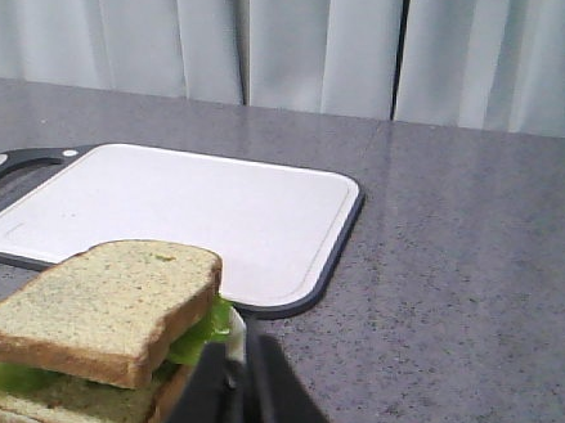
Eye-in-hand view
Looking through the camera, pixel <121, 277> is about 38.5 centimetres away.
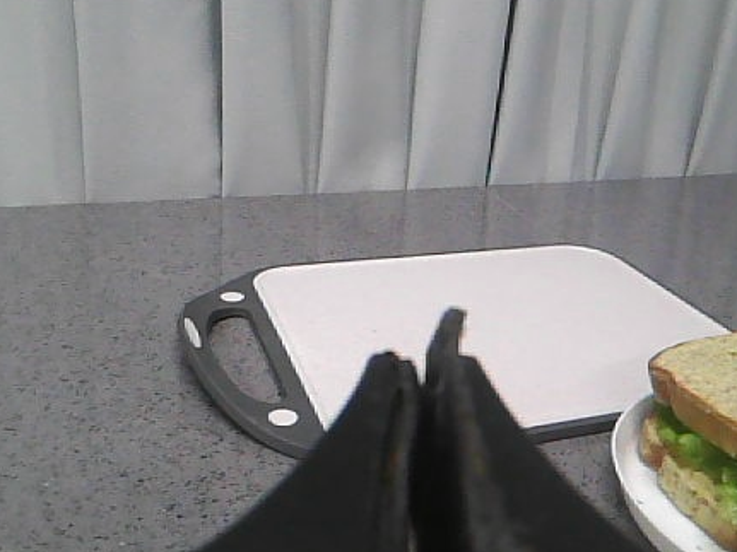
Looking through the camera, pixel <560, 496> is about 8.3 centimetres away.
